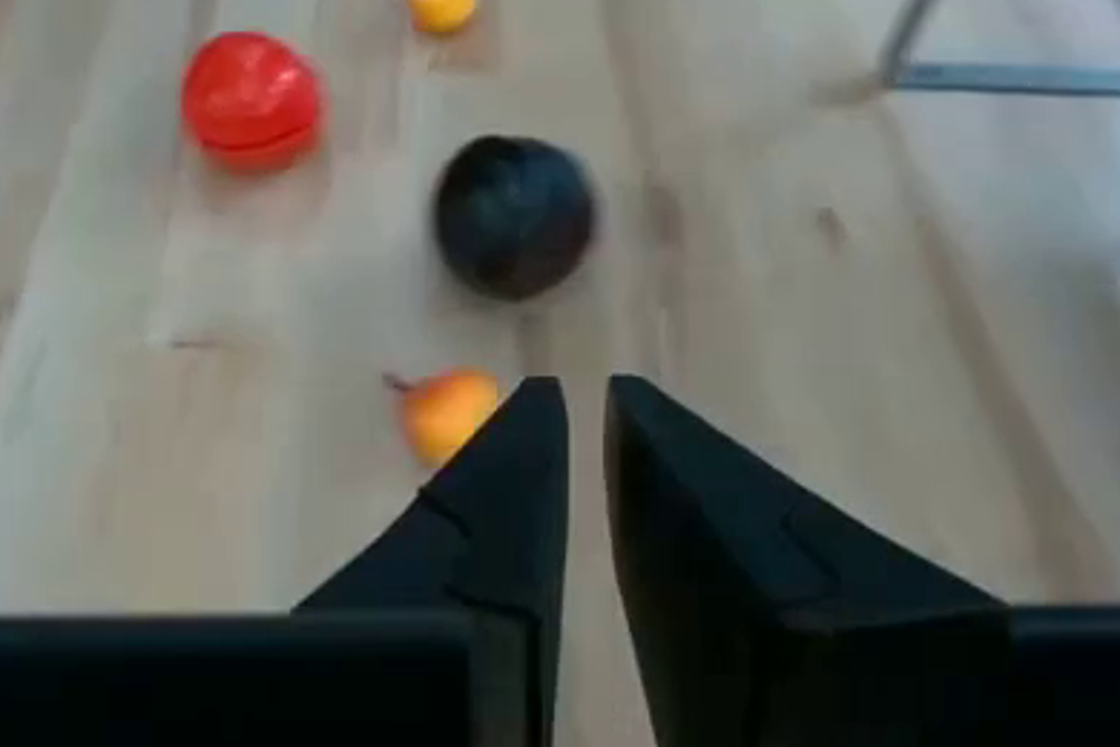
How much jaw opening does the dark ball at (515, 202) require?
5 centimetres

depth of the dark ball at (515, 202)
31 centimetres

